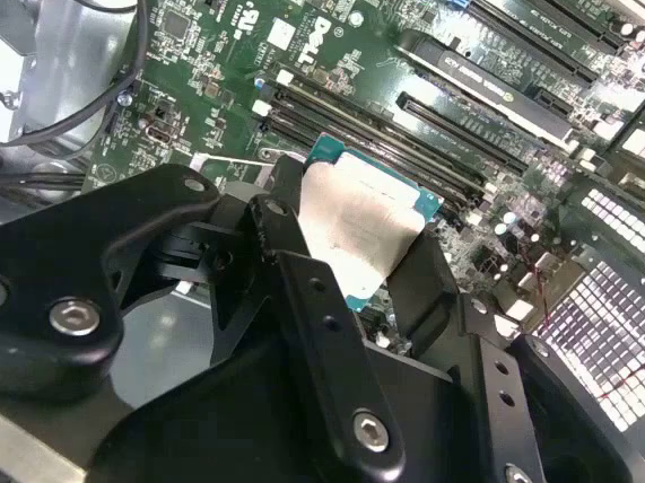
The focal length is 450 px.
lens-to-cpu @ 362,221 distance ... 14.3 cm
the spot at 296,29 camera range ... 24.7 cm
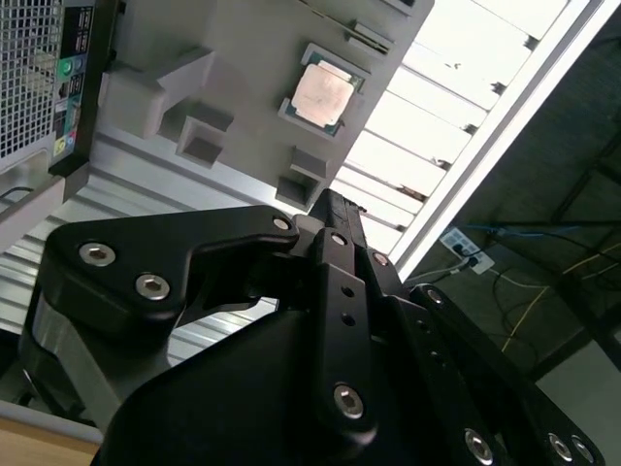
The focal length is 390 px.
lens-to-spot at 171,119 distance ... 34.8 cm
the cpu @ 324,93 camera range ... 31.7 cm
